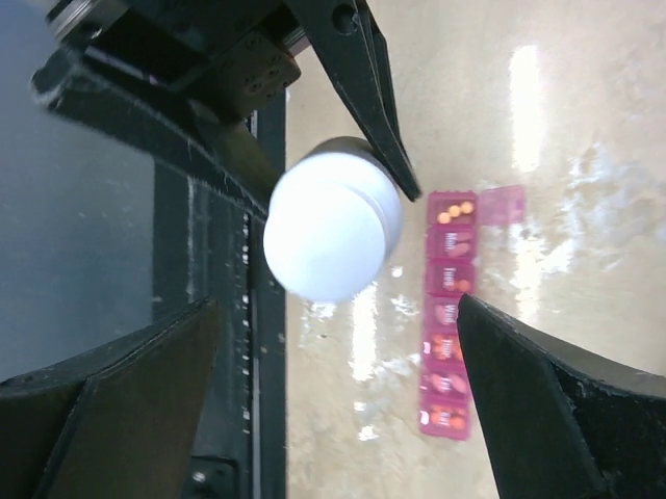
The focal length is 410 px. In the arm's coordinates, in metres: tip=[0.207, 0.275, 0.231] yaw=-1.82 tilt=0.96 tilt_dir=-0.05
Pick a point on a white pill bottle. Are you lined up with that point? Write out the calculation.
White pill bottle: at (334, 226)
Going straight down, the gripper lands at: (337, 305)
Offset right in the image ≈ 0.006 m
Offset up in the image ≈ 0.025 m
Image right, in the arm's axes = (cos(yaw), sin(yaw)) = (cos(-1.82), sin(-1.82)) = (-0.247, -0.969)
Image up, in the arm's axes = (-sin(yaw), cos(yaw)) = (0.969, -0.247)
Move = offset right * image right + offset up * image up = 0.006 * (-0.247, -0.969) + 0.025 * (0.969, -0.247) = (0.023, -0.012) m
Target = tip + move = (0.207, 0.275) + (0.023, -0.012) = (0.230, 0.263) m
Length of the move = sqrt(0.023^2 + (-0.012)^2) = 0.026 m
Lined up (within 0.02 m)? 0.026 >= 0.02, so no
